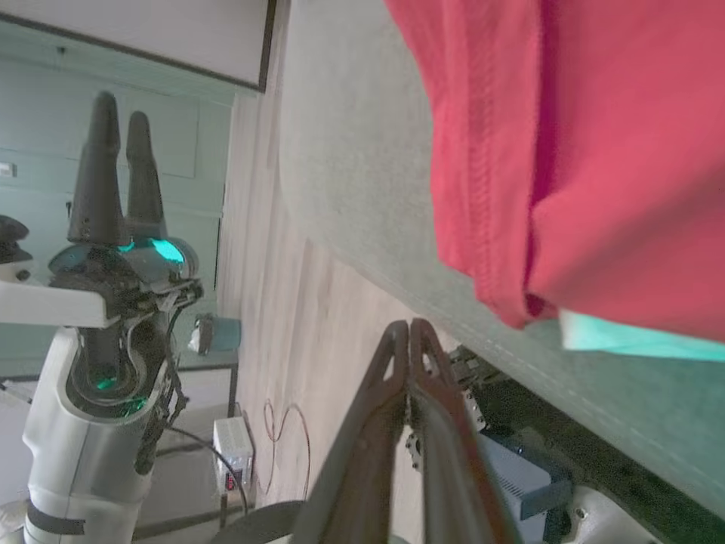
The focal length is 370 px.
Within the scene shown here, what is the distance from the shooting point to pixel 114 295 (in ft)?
0.680

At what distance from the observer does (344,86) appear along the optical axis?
27.8 cm

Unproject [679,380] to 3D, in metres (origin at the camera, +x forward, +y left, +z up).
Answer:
(0.089, -0.086, -0.029)

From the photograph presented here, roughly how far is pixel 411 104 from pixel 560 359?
14.6 centimetres

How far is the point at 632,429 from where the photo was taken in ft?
0.337

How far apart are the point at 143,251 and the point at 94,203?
3.3 centimetres

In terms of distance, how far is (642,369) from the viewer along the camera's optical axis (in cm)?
9.8

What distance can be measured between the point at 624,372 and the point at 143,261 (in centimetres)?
23.8

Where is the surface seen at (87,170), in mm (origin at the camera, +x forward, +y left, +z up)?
(211, 142, 52)

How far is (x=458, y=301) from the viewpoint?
0.564 ft

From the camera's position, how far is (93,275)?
0.204m

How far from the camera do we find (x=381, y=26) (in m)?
0.226

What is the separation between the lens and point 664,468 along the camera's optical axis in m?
0.095

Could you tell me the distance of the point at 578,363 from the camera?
11.8 cm

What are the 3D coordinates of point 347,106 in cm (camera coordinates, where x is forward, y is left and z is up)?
(27.5, 1.0, 11.6)

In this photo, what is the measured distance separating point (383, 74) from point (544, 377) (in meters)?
0.189
